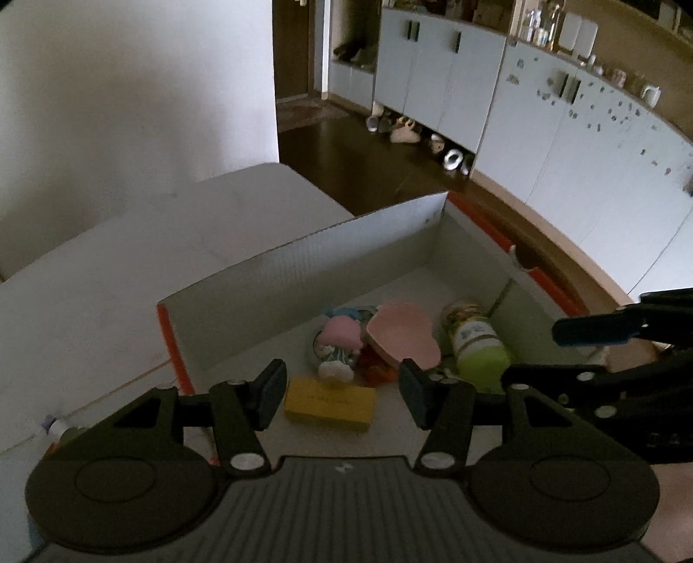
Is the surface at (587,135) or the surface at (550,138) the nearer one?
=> surface at (587,135)
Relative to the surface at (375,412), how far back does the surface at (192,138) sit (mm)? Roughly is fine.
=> 715
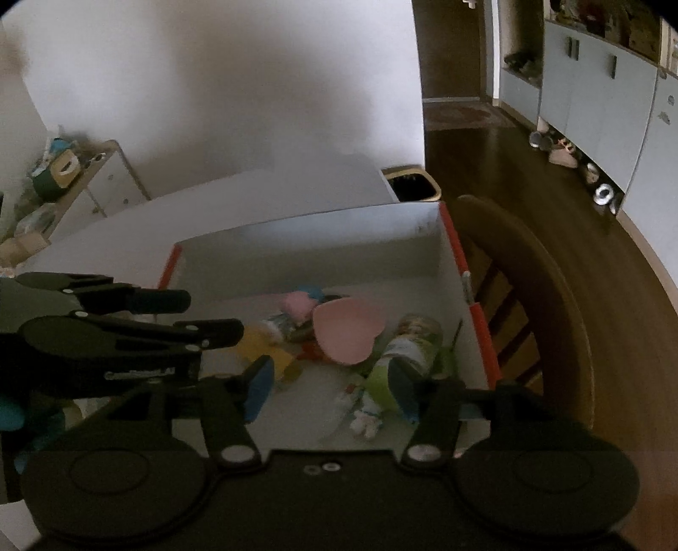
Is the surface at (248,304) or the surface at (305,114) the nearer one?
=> surface at (248,304)
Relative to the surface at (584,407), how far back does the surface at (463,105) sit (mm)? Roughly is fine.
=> 2087
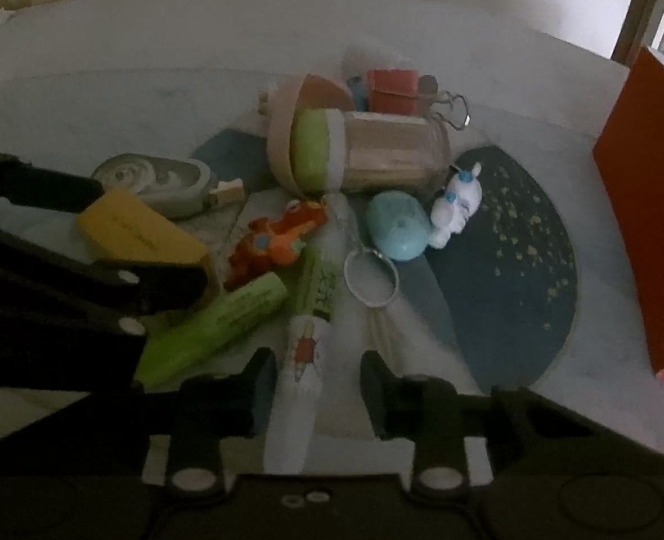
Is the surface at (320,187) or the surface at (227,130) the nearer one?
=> surface at (320,187)
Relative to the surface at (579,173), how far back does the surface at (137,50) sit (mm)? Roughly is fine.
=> 83
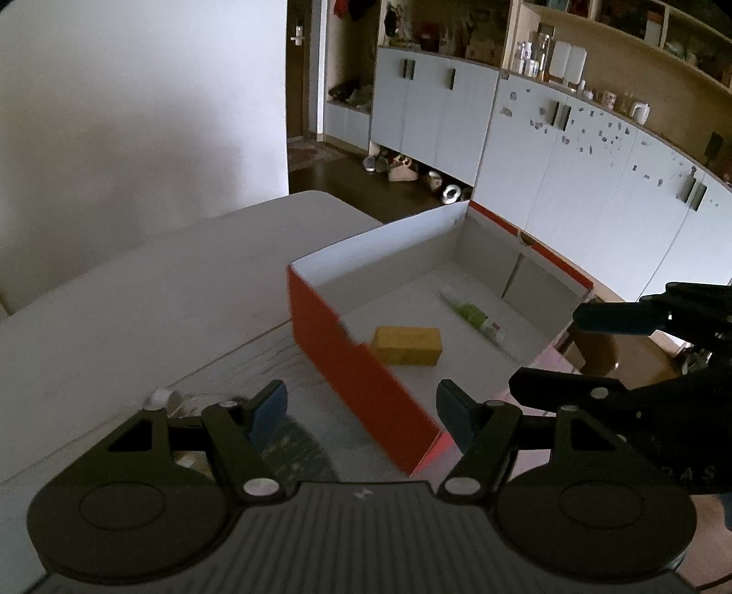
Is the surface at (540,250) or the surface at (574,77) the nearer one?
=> surface at (540,250)
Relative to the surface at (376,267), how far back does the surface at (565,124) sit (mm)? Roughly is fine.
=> 959
